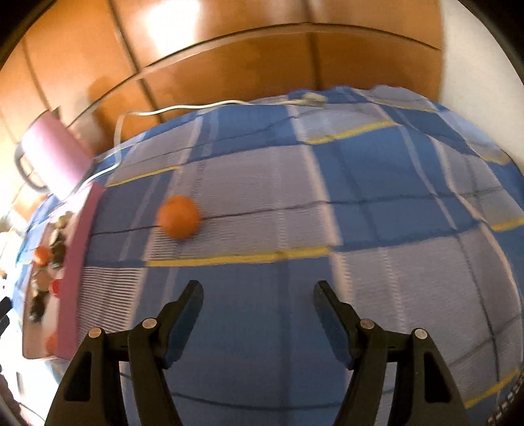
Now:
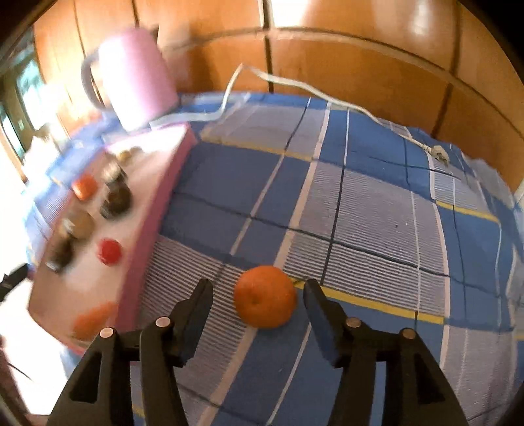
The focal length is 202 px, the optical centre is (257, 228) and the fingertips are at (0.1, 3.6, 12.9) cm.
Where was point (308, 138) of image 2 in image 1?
[180, 149]
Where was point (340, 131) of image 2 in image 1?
[206, 130]
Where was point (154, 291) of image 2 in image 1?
[86, 306]
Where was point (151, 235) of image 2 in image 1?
[76, 267]
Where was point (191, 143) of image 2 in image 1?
[98, 194]
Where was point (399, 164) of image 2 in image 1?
[262, 129]
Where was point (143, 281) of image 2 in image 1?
[78, 300]
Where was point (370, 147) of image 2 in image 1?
[234, 129]
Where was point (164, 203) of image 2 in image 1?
[84, 243]
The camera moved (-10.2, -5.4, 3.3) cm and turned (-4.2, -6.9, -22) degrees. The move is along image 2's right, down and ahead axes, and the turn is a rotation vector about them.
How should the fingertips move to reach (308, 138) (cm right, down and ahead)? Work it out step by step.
Match in image 1: (180, 149)
Lens distortion: too large to triangulate
Depth ~ 26.2 cm
Right of the camera ~ 7.3 cm
Down from the camera ~ -13.0 cm
From the fingertips = (right, down, depth) - fingertips = (7.3, -13.0, 26.2) - (0.1, 3.6, 12.9) = (7.2, -16.6, 13.3) cm
If I closed now, would that point be between the fingertips? no
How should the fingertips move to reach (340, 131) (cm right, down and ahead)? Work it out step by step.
Match in image 1: (206, 130)
Lens distortion: too large to triangulate
Depth ~ 26.8 cm
Right of the camera ~ 12.9 cm
Down from the camera ~ -15.2 cm
From the fingertips = (right, down, depth) - fingertips = (12.9, -15.2, 26.8) - (0.1, 3.6, 12.9) = (12.8, -18.8, 13.9) cm
If I closed now, would that point be between the fingertips? no
